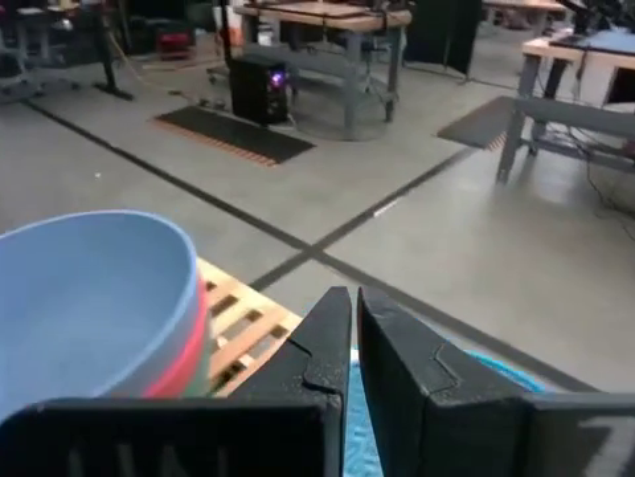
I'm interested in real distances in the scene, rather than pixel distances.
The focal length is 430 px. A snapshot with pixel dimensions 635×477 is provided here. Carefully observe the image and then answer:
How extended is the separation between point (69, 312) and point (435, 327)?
5.192 feet

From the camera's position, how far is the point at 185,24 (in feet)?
15.899

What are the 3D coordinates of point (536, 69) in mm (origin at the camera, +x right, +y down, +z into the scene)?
(1205, -926, 2331)

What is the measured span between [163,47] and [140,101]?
1.260 meters

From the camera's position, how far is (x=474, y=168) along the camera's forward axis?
2.837m

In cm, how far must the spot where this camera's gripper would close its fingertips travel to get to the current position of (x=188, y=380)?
12.6

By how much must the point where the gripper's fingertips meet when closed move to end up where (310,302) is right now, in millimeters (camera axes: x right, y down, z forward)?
(-41, 250, 1691)

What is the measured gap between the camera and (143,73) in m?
4.803

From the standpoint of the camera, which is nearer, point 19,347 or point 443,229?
point 19,347

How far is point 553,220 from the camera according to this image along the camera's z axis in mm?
2317

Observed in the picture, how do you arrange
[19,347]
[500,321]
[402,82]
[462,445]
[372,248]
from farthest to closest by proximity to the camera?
[402,82], [372,248], [500,321], [19,347], [462,445]

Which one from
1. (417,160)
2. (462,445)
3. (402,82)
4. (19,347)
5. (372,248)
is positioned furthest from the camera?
(402,82)

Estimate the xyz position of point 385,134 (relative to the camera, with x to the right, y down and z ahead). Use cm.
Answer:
(52.8, -80.1, 331.1)

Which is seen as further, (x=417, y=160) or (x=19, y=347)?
(x=417, y=160)

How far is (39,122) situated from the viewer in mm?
3576

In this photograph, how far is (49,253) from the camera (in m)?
0.258

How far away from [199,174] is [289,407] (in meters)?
2.871

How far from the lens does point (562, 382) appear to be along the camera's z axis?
4.822 feet

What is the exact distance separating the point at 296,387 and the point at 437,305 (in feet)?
5.957

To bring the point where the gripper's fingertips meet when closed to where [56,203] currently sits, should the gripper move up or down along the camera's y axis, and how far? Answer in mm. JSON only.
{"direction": "up", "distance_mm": 221}

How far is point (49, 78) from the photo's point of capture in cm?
438.0

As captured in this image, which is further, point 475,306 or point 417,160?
point 417,160

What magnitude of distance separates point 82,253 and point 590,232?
8.242ft

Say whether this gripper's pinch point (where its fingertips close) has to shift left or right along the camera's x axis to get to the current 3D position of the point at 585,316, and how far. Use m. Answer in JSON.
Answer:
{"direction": "right", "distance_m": 1.085}

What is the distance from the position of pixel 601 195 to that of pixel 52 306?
9.761 ft

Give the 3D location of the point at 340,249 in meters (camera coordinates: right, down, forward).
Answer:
(0.114, 0.055, 2.106)

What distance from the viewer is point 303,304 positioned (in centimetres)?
179.2
